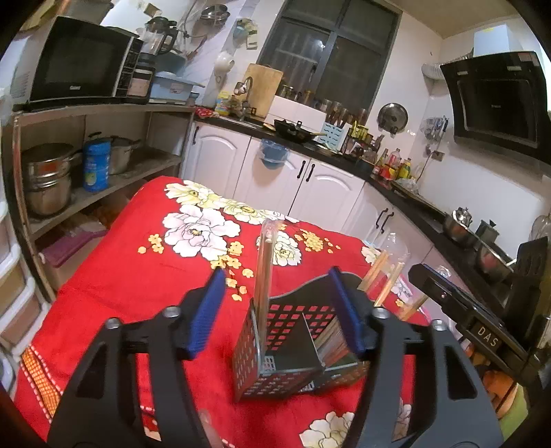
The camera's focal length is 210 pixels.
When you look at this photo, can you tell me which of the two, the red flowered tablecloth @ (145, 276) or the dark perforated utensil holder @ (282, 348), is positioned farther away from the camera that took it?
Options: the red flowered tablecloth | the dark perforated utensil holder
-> the red flowered tablecloth
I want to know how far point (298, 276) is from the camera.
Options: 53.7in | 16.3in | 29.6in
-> 16.3in
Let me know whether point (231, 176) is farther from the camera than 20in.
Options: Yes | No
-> Yes
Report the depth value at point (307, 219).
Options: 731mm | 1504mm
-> 1504mm
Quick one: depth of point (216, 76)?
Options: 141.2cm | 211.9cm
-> 141.2cm
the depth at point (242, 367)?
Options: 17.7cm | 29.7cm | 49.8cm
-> 17.7cm
